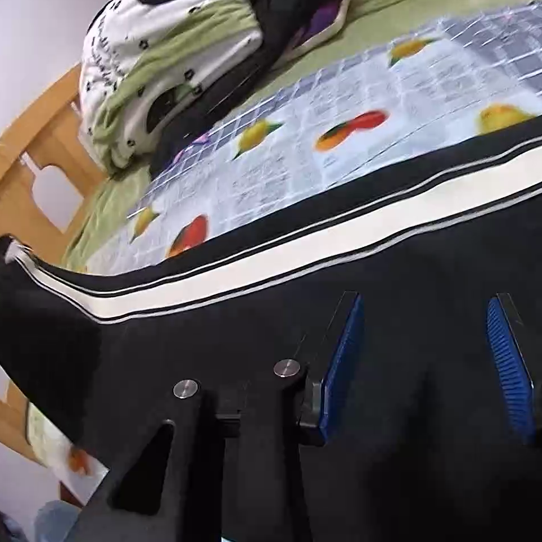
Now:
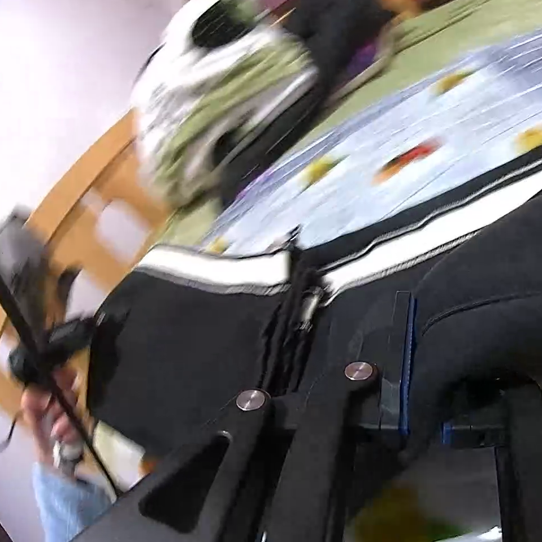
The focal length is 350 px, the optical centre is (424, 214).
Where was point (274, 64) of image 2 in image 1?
[226, 19]
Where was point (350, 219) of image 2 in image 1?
[282, 192]
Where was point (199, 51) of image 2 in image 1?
[151, 1]
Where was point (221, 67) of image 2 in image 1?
[170, 19]
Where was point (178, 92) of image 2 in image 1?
[122, 46]
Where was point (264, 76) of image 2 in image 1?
[213, 31]
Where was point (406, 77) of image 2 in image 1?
[362, 42]
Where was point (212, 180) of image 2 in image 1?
[147, 144]
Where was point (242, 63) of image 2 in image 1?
[192, 16]
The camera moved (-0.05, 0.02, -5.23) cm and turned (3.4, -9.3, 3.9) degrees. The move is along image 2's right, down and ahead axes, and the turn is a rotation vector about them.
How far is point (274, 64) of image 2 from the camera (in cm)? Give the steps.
Same point in image 1: (226, 19)
Lens distortion: too large to triangulate
Depth by eye ≈ 65.5 cm
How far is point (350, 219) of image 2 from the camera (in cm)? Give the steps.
Same point in image 1: (282, 192)
Lens distortion: too large to triangulate
Depth by eye ≈ 39.8 cm
